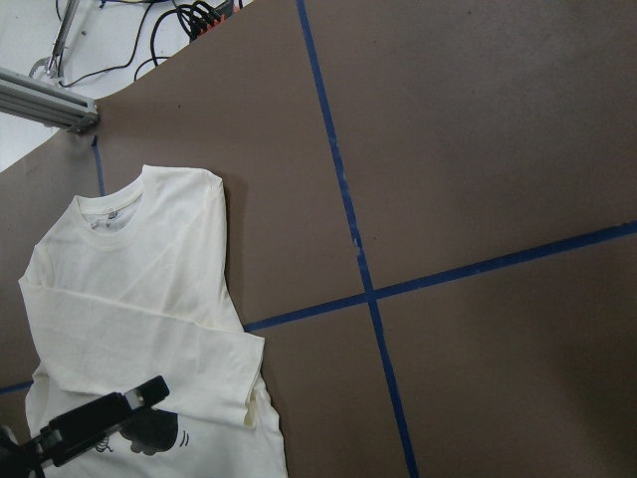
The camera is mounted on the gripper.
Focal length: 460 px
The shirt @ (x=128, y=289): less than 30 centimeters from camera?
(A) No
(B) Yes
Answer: A
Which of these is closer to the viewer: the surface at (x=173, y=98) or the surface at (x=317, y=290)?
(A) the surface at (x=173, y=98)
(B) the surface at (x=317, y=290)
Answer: B
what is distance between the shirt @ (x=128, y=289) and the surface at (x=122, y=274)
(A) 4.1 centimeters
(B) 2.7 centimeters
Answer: B
